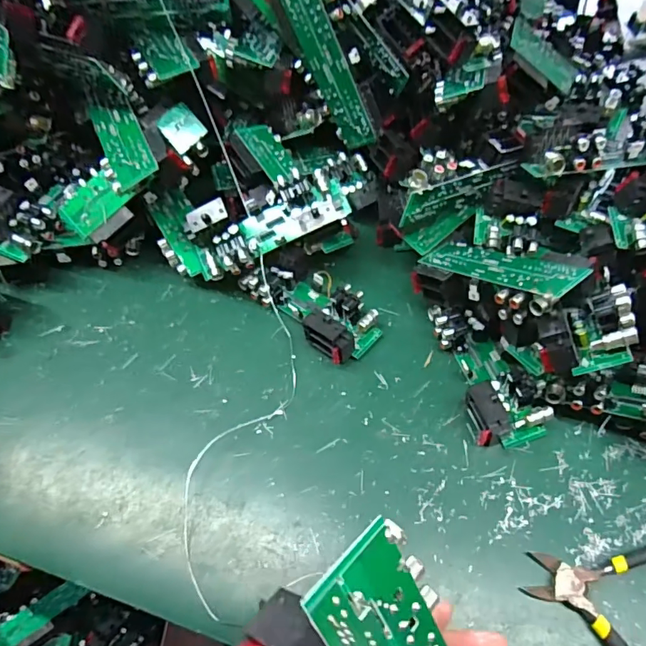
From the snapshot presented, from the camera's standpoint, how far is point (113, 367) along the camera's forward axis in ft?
1.39

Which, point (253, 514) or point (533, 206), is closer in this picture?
point (253, 514)

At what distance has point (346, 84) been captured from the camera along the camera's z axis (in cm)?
46.4

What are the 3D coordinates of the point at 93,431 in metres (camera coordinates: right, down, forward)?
(-0.183, 0.090, 0.391)

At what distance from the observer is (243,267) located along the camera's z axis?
0.44m

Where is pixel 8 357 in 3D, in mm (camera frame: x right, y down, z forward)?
(-275, 34, 446)

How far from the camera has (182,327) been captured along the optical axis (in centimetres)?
44.5

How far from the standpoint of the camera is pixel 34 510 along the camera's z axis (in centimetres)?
35.3

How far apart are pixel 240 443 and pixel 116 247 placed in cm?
23.0

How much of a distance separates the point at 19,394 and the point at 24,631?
42.4cm

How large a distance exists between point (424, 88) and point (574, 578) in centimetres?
43.7

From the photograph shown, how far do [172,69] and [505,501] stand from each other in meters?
0.44

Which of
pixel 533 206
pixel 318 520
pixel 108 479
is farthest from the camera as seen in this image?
pixel 533 206

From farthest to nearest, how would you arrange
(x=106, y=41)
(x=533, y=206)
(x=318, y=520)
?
(x=106, y=41)
(x=533, y=206)
(x=318, y=520)

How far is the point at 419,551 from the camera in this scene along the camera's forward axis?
11.83 inches

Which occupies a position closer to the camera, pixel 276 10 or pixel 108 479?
pixel 108 479

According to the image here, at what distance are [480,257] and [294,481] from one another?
23.0cm

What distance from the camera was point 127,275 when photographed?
497 millimetres

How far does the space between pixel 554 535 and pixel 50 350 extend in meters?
0.44

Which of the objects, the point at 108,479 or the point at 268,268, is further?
the point at 268,268

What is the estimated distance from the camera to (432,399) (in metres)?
0.37

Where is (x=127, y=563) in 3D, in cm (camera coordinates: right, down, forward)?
(-13.3, 16.5, 31.8)

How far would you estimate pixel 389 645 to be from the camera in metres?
0.13
